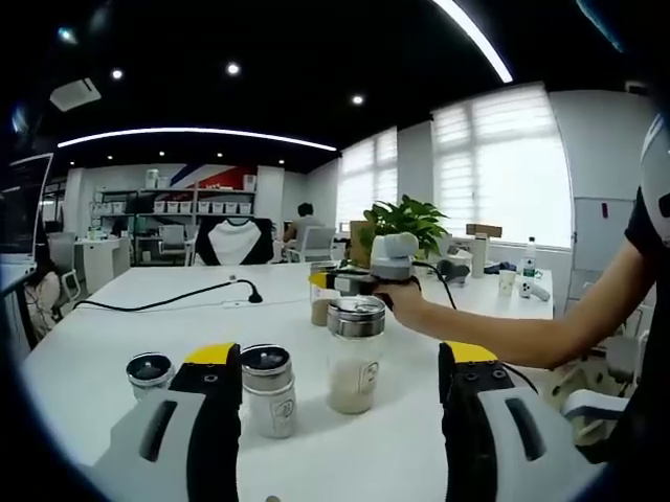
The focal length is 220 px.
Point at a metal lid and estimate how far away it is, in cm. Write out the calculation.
Pixel: (357, 316)
Edge pixels: (328, 317), (384, 317)
Apparent span = 384 − 328 = 56 px
Physical span ≈ 5.0 cm
Depth = focal length × physical span ÷ apparent span = 220 × 5.0 ÷ 56 = 19.6 cm
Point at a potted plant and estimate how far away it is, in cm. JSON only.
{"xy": [412, 217], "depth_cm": 92.8}
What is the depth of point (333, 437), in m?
0.150
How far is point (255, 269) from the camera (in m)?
0.978
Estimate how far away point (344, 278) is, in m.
0.358
